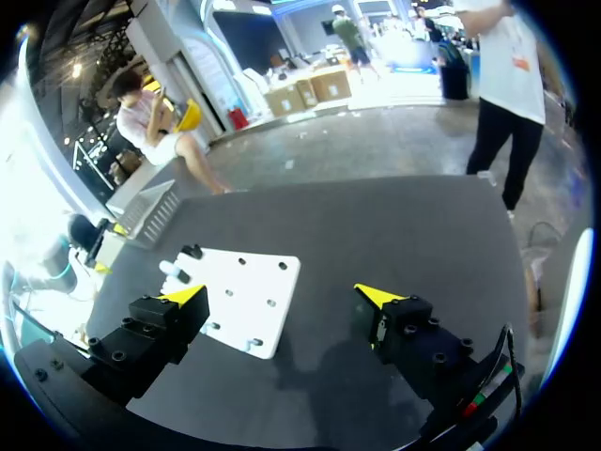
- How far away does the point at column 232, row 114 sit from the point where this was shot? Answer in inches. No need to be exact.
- Around 118in.
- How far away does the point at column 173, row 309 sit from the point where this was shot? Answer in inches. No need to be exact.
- Around 3in.
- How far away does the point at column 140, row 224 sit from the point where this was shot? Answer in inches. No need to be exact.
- Around 26in.
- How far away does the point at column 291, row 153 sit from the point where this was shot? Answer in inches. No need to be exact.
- Around 81in.
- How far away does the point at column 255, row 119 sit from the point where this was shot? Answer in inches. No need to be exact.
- Around 124in.
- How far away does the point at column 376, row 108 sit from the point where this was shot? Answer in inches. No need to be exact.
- Around 84in.
